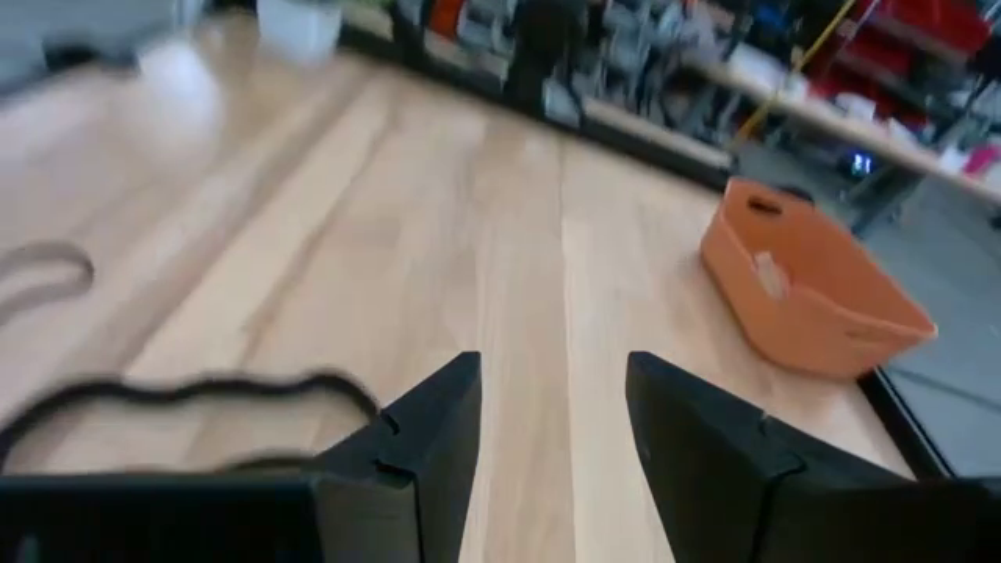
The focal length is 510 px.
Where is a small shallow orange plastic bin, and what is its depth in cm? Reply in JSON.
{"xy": [829, 315], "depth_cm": 39.1}
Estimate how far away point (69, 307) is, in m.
0.251
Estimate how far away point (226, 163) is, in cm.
37.8
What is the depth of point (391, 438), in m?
0.067
